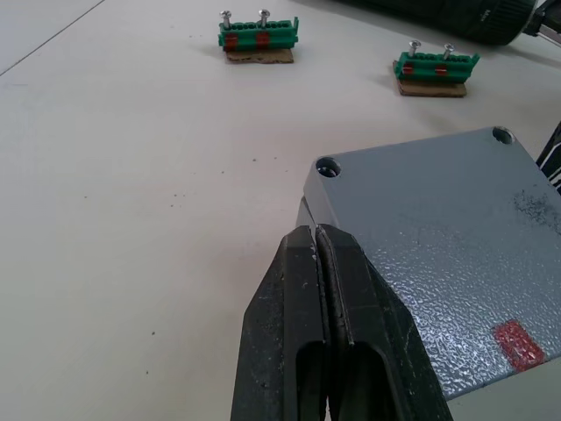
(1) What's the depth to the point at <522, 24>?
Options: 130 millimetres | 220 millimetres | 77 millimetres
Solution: 220 millimetres
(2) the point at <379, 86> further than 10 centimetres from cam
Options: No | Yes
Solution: Yes
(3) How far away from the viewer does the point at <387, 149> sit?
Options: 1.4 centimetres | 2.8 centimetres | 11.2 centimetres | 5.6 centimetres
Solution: 11.2 centimetres
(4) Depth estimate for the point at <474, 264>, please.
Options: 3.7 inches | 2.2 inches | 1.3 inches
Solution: 3.7 inches
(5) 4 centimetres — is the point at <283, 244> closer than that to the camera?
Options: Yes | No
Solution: No
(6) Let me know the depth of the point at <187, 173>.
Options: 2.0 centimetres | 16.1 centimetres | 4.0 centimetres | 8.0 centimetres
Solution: 16.1 centimetres
